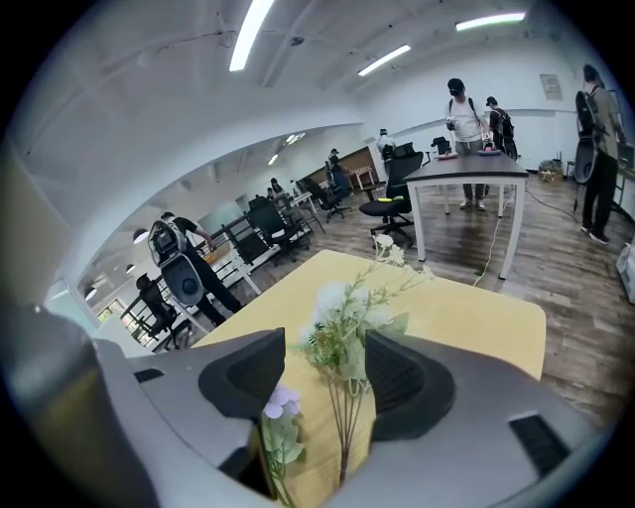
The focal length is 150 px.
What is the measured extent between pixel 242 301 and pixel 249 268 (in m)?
1.00

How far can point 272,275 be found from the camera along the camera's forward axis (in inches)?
97.98

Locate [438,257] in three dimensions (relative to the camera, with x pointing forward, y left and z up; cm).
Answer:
(123.7, -115.4, -0.1)

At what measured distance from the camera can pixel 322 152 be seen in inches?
232.65

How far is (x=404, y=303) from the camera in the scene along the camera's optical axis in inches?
10.83

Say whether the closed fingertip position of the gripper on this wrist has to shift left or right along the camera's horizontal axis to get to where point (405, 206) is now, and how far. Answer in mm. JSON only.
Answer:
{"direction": "right", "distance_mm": 973}

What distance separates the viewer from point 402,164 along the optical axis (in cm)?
158.5

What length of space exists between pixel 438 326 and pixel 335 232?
2.77 m

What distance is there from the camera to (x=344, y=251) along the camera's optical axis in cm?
214.3

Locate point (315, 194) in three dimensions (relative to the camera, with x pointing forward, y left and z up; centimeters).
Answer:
(328.9, 10.0, 143.4)

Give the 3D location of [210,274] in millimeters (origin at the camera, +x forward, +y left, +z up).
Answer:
(1554, 1292, -203)

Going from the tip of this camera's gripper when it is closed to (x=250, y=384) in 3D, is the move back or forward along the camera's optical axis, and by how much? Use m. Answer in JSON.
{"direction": "back", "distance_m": 0.045}

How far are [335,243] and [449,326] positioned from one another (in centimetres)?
231.3

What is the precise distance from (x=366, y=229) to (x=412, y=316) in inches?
92.43

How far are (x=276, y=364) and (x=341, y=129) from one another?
7226 mm

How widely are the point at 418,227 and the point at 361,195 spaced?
403.9 centimetres

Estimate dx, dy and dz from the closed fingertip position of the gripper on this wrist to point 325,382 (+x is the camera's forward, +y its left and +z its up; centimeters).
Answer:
(9.5, -1.8, -15.0)

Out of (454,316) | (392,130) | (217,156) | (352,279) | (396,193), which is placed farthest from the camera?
(392,130)

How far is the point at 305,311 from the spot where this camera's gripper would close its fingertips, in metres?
0.28

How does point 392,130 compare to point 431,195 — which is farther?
point 392,130

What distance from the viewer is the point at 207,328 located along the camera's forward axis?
1818 millimetres

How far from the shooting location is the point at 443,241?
1376mm

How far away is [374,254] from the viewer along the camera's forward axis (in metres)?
1.76

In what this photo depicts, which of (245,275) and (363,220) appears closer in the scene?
(245,275)

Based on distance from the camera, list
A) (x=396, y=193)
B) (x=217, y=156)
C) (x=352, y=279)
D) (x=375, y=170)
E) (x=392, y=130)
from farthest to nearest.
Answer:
(x=375, y=170)
(x=392, y=130)
(x=217, y=156)
(x=396, y=193)
(x=352, y=279)

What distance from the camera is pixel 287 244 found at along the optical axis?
2884 millimetres
